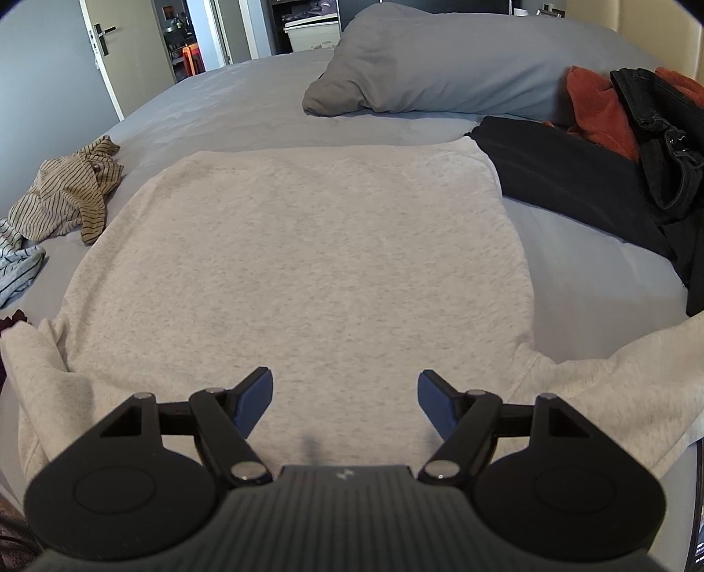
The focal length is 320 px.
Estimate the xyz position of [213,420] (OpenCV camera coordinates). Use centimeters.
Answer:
(-3.4, 3.2, 7.5)

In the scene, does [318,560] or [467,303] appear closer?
[318,560]

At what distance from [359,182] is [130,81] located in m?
2.272

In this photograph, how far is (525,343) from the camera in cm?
21.3

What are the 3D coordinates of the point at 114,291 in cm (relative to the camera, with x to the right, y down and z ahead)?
(-27.0, -0.6, 31.4)

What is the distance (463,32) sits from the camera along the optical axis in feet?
1.572

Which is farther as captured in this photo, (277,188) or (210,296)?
(277,188)

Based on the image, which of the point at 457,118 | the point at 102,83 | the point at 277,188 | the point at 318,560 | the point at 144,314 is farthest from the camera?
the point at 102,83

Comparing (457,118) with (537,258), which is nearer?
(537,258)

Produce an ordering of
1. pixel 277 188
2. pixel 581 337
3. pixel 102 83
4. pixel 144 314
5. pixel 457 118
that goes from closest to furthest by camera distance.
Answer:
1. pixel 581 337
2. pixel 144 314
3. pixel 277 188
4. pixel 457 118
5. pixel 102 83

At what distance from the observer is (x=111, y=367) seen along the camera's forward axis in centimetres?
25.6

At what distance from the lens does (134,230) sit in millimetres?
378

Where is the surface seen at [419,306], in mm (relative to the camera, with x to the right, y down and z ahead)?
(60, 8, 266)

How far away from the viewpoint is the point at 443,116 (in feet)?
1.739

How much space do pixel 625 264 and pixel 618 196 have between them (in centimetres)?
12.3

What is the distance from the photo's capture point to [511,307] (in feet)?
0.763

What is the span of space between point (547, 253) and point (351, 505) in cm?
34.2

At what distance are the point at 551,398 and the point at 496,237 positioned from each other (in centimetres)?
23.0

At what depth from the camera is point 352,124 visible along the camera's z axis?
0.536 m

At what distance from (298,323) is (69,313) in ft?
0.948

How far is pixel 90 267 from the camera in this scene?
32.7 cm

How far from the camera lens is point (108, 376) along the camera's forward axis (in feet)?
0.815

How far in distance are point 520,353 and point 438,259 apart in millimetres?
120
